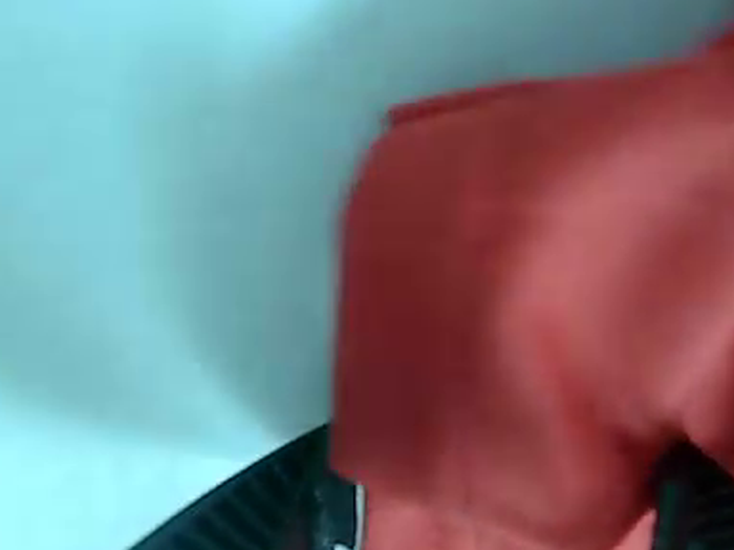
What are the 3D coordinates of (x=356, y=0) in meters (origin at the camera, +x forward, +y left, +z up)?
(0.096, 0.001, 0.030)

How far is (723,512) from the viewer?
105 millimetres

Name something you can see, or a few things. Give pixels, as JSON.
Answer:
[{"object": "red shirt", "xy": [576, 314]}]

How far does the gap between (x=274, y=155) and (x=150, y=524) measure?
2.38 inches

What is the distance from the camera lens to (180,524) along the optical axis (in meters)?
0.102

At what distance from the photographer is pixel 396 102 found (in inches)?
3.96

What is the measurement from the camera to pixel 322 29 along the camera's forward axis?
9.7 centimetres

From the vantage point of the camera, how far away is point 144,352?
0.379 ft

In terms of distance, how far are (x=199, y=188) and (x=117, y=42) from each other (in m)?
0.018

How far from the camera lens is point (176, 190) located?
106 millimetres

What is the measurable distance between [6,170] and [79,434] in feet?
0.124

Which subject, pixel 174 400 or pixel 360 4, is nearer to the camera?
pixel 360 4

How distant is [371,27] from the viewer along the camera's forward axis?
0.317 feet

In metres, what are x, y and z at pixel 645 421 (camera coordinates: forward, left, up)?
(0.122, -0.040, -0.021)

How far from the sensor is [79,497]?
126mm

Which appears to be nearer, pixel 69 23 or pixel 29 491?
pixel 69 23
